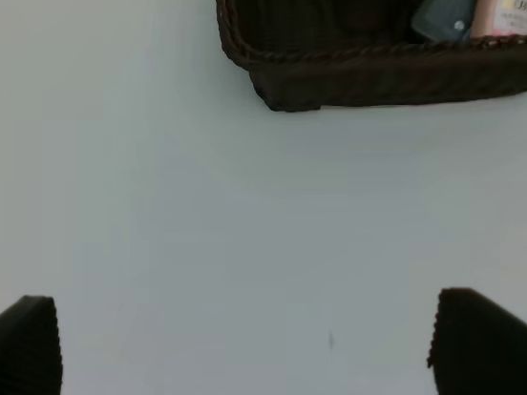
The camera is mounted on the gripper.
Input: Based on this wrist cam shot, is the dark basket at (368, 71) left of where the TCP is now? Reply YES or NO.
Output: NO.
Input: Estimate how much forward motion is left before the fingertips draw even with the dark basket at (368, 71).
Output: Roughly 32.6 centimetres.
